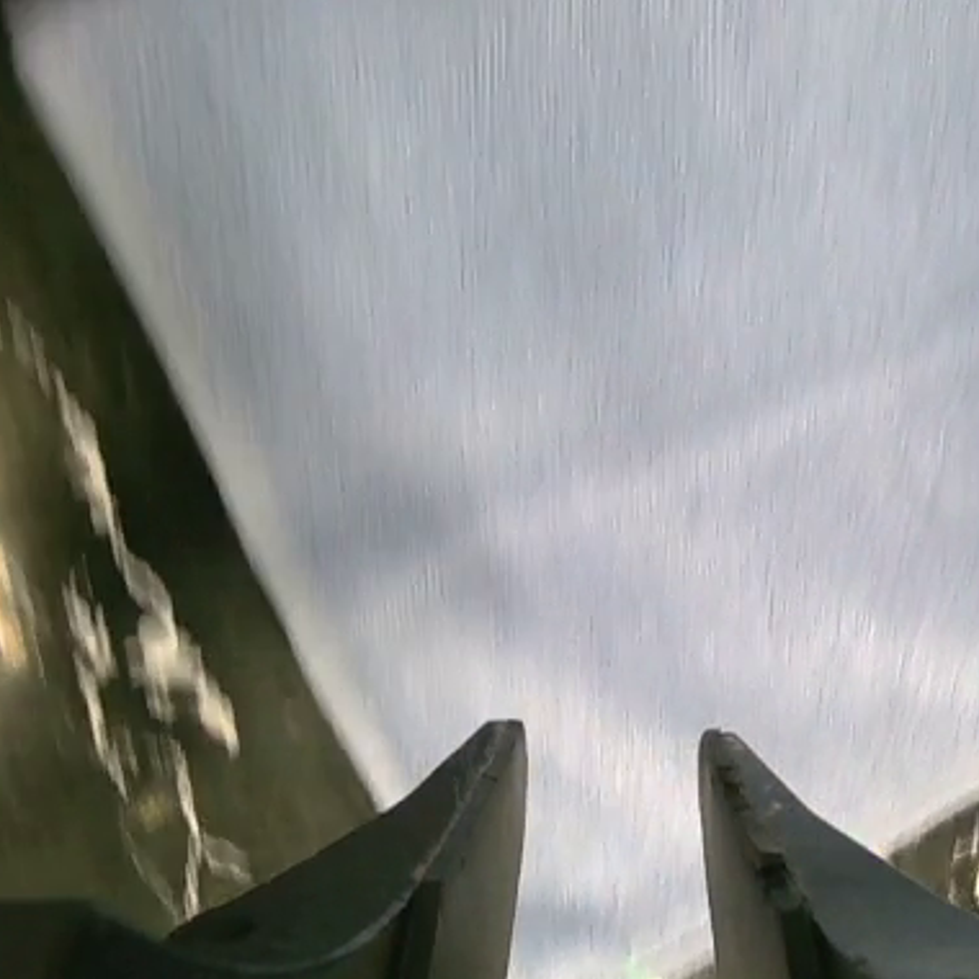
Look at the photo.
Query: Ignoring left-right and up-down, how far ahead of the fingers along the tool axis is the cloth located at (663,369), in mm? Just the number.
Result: 88
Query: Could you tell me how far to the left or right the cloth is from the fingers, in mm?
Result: 9 to the right
